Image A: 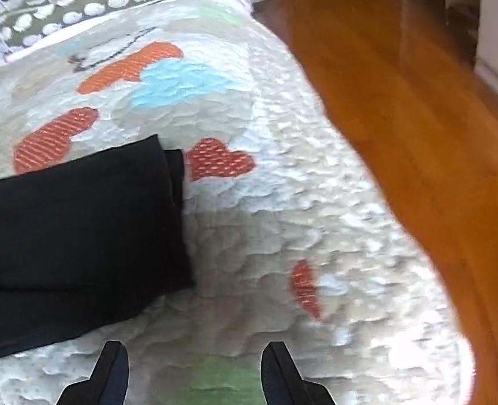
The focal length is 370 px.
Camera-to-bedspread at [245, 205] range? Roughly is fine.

around 22 cm

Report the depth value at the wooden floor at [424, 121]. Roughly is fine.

around 113 cm

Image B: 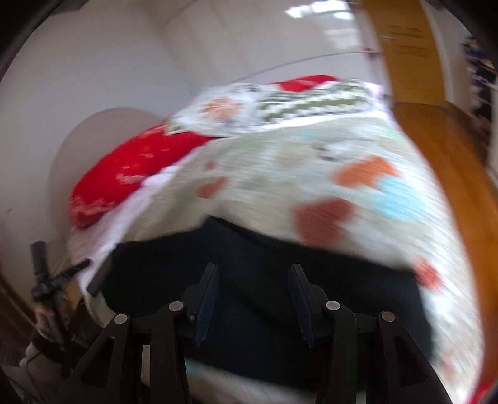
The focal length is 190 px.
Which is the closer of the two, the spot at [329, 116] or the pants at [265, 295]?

the pants at [265, 295]

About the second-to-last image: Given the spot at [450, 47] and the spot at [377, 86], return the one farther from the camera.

the spot at [450, 47]

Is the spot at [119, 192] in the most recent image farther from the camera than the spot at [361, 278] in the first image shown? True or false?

true

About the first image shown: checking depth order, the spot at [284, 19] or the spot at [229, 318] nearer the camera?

the spot at [229, 318]

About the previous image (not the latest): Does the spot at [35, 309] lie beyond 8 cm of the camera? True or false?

true

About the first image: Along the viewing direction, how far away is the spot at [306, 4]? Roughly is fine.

around 214 cm

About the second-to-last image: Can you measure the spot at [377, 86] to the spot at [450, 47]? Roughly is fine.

around 65 cm

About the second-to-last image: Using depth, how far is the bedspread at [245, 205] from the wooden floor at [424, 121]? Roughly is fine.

around 112 cm

